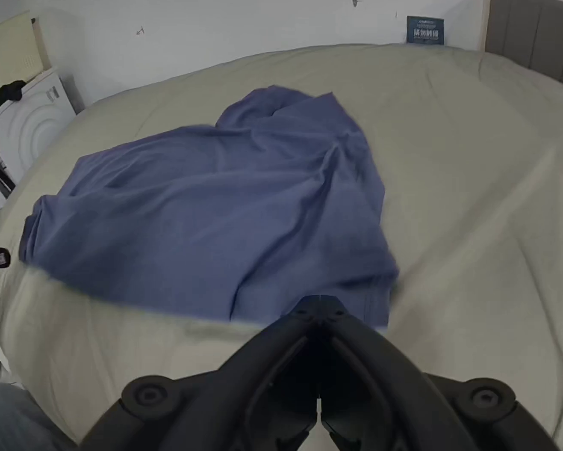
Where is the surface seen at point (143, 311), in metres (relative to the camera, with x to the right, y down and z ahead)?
(-0.139, 0.087, 0.213)

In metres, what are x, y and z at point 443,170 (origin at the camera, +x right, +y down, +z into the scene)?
(0.191, -0.062, 0.239)

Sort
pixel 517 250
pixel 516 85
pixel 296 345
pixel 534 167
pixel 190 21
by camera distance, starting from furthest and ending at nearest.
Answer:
pixel 190 21
pixel 516 85
pixel 534 167
pixel 517 250
pixel 296 345

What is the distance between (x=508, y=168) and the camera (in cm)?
21.2

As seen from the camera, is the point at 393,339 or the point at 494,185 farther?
the point at 494,185

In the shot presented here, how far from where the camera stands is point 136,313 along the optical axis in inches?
8.40

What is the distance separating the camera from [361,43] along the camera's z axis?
71.3 centimetres

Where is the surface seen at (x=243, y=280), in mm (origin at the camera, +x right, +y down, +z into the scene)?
(-34, 48, 212)

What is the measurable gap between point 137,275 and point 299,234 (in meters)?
0.18

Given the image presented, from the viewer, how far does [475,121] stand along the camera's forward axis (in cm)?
27.9

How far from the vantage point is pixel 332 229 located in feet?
0.72

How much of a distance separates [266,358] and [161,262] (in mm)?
212

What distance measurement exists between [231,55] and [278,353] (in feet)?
3.70

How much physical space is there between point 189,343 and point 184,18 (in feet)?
3.83

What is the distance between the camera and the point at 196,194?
0.29m

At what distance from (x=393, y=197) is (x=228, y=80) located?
23.10 inches

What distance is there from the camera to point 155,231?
0.887 ft

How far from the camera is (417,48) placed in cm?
58.9

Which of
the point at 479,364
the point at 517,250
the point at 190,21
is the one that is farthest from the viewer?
the point at 190,21

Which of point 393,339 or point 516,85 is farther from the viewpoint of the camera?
point 516,85

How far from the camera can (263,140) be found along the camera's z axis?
0.32 meters

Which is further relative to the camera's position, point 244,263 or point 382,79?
point 382,79

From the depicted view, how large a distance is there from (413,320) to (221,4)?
115.3 cm
